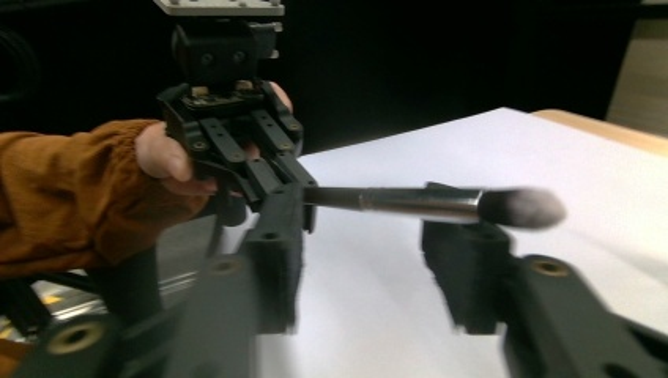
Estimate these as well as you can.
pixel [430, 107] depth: 39.7 inches
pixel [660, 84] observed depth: 48.3 inches
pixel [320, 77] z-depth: 35.8 inches
